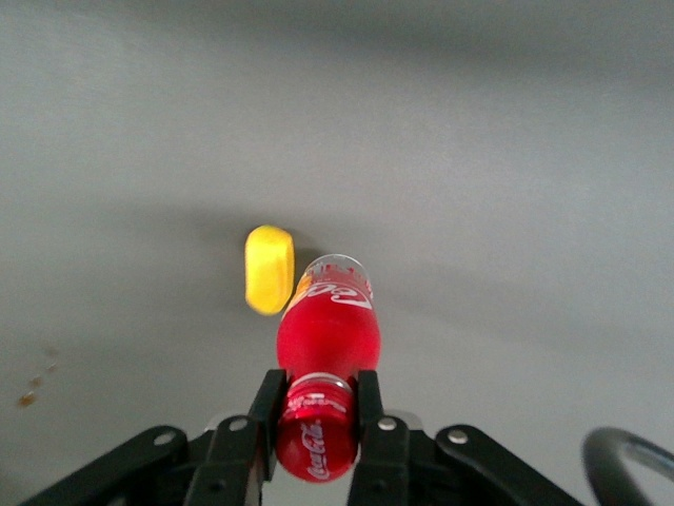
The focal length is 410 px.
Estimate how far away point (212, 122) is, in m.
0.372
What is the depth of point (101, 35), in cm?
35.7
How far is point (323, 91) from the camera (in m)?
0.362
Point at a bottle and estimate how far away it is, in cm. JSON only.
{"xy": [329, 342], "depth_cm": 15.8}
